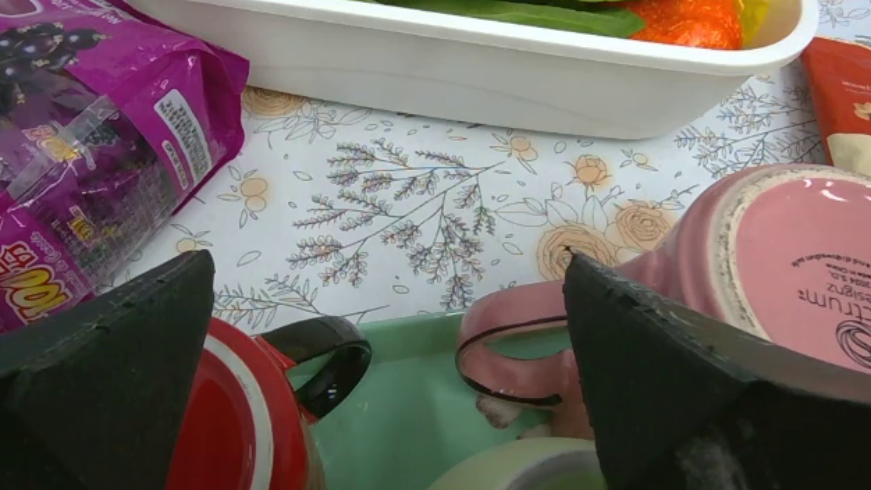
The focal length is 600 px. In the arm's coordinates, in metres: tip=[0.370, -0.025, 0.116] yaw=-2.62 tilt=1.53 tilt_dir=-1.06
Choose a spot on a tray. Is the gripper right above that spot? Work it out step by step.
Tray: pixel (413, 408)
Going straight down, the gripper lands at: (372, 400)
Gap right in the image ~ 0.015 m
Gap up in the image ~ -0.003 m
Image right, in the arm's axes = (cos(yaw), sin(yaw)) = (cos(-2.62), sin(-2.62)) = (-0.867, -0.498)
Image up, in the arm's axes = (-sin(yaw), cos(yaw)) = (0.498, -0.867)
Move = gap right * image right + gap up * image up = 0.015 * (-0.867, -0.498) + (-0.003) * (0.498, -0.867) = (-0.014, -0.005) m
New position = tip + move = (0.370, -0.025) + (-0.014, -0.005) = (0.356, -0.030) m
Length of the move = sqrt((-0.014)**2 + (-0.005)**2) = 0.015 m
Lined up (within 0.02 m)? 0.015 < 0.02, so yes
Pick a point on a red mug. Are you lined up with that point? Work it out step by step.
Red mug: pixel (244, 443)
Going straight down, the gripper lands at: (372, 400)
Gap right in the image ~ -0.031 m
Gap up in the image ~ -0.038 m
Image right, in the arm's axes = (cos(yaw), sin(yaw)) = (cos(-2.62), sin(-2.62)) = (-0.867, -0.498)
Image up, in the arm's axes = (-sin(yaw), cos(yaw)) = (0.498, -0.867)
Move = gap right * image right + gap up * image up = -0.031 * (-0.867, -0.498) + (-0.038) * (0.498, -0.867) = (0.008, 0.048) m
New position = tip + move = (0.370, -0.025) + (0.008, 0.048) = (0.378, 0.023) m
Length of the move = sqrt(0.008**2 + 0.048**2) = 0.049 m
Lined up (within 0.02 m)? 0.049 >= 0.02, so no
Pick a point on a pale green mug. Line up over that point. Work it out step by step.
Pale green mug: pixel (501, 489)
Going straight down, the gripper lands at: (372, 400)
Gap right in the image ~ 0.024 m
Gap up in the image ~ -0.051 m
Image right, in the arm's axes = (cos(yaw), sin(yaw)) = (cos(-2.62), sin(-2.62)) = (-0.867, -0.498)
Image up, in the arm's axes = (-sin(yaw), cos(yaw)) = (0.498, -0.867)
Move = gap right * image right + gap up * image up = 0.024 * (-0.867, -0.498) + (-0.051) * (0.498, -0.867) = (-0.046, 0.032) m
New position = tip + move = (0.370, -0.025) + (-0.046, 0.032) = (0.324, 0.007) m
Length of the move = sqrt((-0.046)**2 + 0.032**2) = 0.056 m
Lined up already (within 0.02 m)? 0.056 >= 0.02, so no
